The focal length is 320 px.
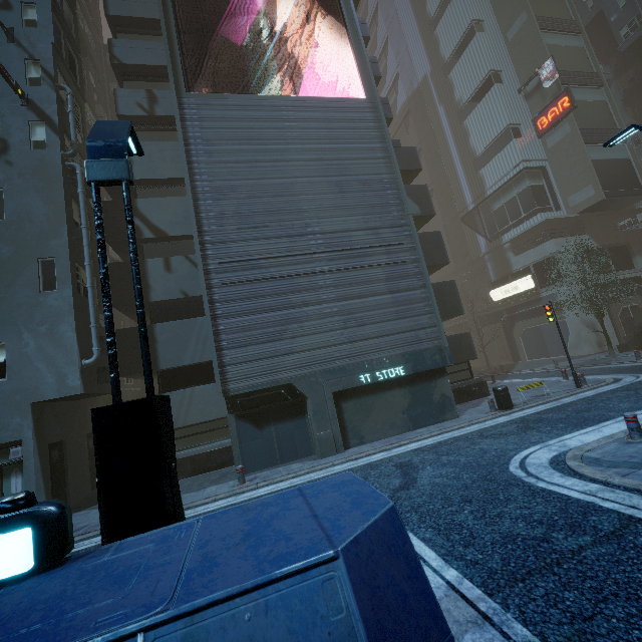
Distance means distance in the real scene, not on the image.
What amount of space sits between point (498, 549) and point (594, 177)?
33412 mm

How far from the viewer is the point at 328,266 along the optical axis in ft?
42.9

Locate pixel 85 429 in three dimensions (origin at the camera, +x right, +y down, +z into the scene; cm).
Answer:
(-1060, 491, 1447)

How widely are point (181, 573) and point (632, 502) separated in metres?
6.64

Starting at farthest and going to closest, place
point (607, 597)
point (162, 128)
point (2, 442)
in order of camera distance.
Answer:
point (162, 128), point (2, 442), point (607, 597)

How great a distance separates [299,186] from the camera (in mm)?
13547

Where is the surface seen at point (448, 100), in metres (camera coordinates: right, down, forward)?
(14.51, -24.97, 36.41)

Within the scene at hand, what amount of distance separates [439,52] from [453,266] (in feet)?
79.3

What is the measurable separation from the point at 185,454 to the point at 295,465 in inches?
199

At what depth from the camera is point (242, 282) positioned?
40.3ft

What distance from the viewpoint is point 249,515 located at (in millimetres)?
2393

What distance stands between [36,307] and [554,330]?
1412 inches

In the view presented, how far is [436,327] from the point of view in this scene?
13.6 metres

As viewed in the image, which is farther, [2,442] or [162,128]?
[162,128]

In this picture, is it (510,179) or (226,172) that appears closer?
(226,172)

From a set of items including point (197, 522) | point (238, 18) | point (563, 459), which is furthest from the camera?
point (238, 18)

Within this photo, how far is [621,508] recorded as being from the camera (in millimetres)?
4902

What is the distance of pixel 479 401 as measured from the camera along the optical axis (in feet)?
51.9

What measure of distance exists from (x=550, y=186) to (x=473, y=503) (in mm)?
33747

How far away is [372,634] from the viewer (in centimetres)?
146

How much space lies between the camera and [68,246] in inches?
487

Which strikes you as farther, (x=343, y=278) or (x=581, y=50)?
(x=581, y=50)

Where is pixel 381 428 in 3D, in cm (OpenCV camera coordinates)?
(235, 417, 1241)
